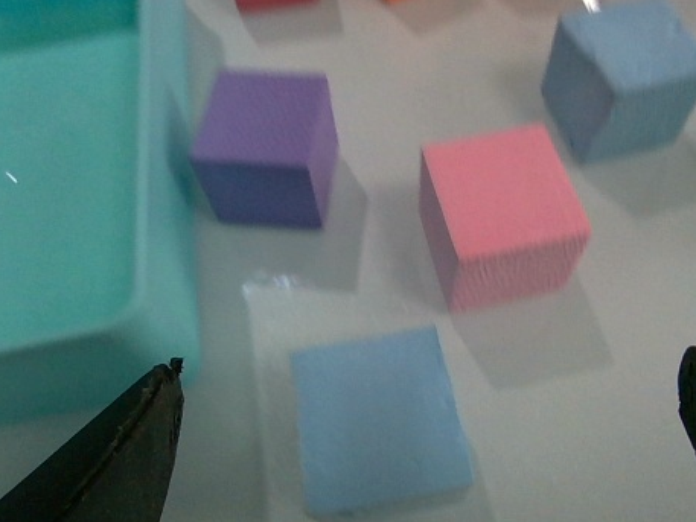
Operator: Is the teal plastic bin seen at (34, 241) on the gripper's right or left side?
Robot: left
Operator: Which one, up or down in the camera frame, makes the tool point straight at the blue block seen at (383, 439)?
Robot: down
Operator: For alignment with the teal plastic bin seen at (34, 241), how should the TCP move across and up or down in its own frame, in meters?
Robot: 0.192 to the left, 0.110 down
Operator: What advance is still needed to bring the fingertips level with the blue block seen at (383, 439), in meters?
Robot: 0.073
